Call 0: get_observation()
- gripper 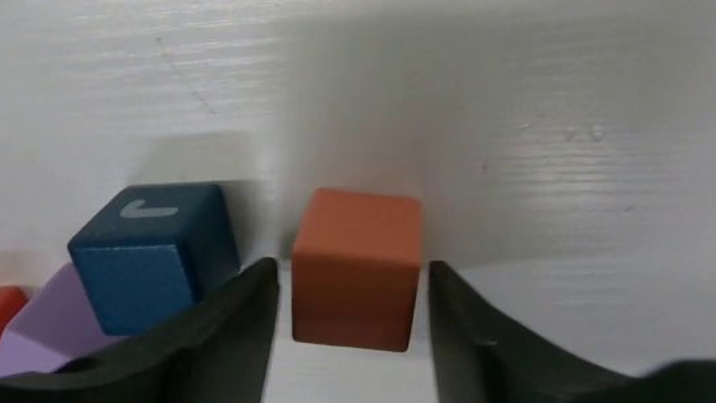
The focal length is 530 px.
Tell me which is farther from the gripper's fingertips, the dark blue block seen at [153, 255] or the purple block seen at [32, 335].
The purple block
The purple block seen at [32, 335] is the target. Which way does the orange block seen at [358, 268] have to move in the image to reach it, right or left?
Left
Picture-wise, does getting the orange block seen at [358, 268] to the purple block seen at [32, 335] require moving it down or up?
Down
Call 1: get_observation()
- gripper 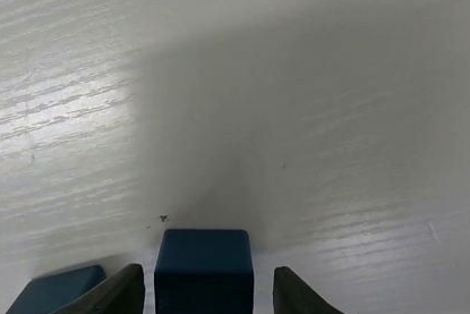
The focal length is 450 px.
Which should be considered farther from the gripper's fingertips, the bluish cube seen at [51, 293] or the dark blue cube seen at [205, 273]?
The bluish cube
